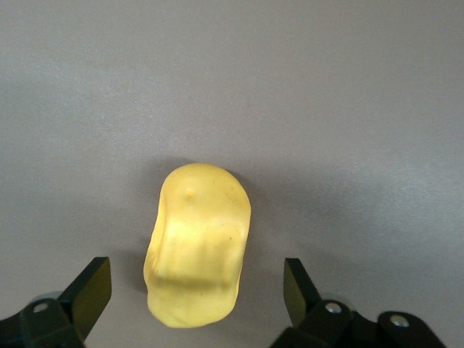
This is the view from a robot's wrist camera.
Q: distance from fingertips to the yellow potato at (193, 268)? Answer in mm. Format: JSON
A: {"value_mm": 24}
